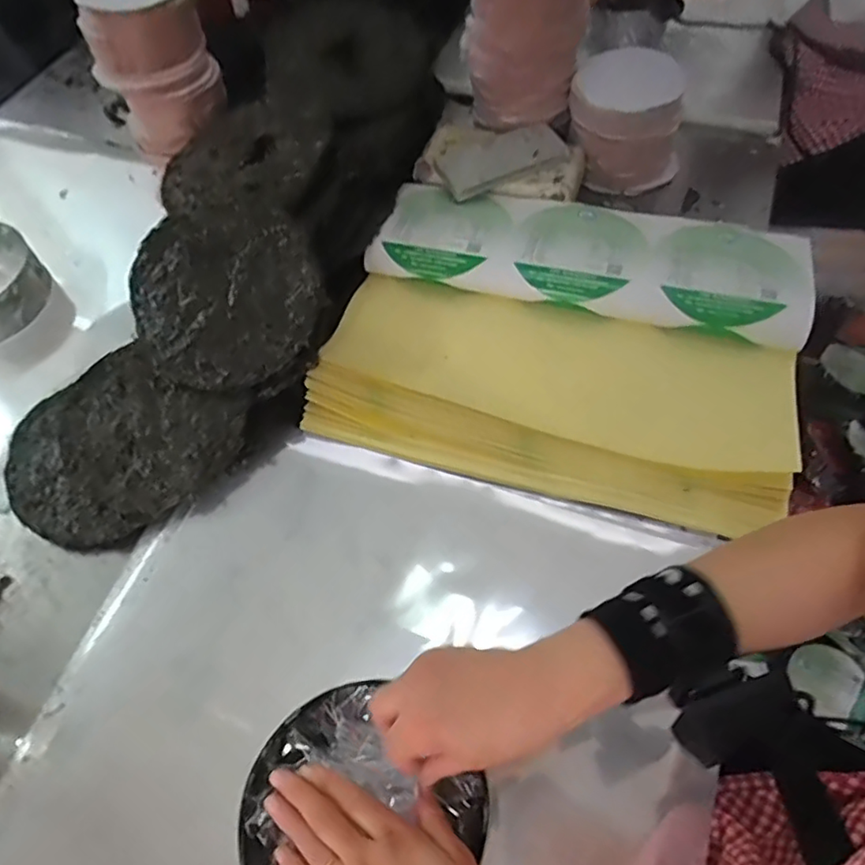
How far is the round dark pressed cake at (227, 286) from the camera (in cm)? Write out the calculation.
Opposite edges: (130, 297), (327, 297)
Actual size ≈ 20.3 cm
Apparent size = 327 − 130 = 197 px
Focal length ≈ 590 px
Distance from the camera = focal length × actual size ÷ apparent size = 590 × 20.3 ÷ 197 = 60.8 cm
